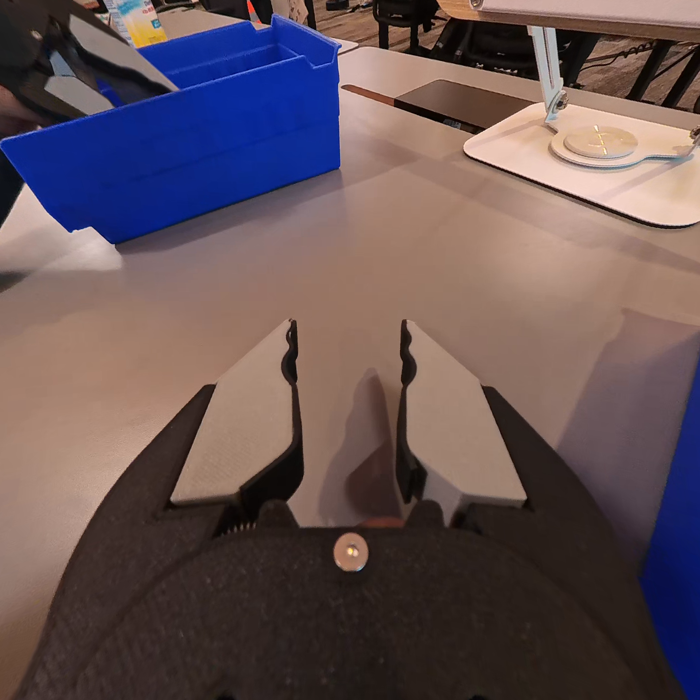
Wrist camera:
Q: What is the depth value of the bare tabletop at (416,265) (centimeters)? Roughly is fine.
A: 24
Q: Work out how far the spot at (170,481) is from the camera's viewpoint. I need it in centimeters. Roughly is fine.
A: 6
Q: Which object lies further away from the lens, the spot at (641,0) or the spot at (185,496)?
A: spot at (641,0)
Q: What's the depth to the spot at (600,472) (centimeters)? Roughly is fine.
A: 15
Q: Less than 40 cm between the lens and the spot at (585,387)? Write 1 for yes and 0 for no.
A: 1
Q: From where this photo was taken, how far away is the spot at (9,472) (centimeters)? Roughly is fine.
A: 18
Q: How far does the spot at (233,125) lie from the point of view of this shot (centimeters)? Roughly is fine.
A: 27
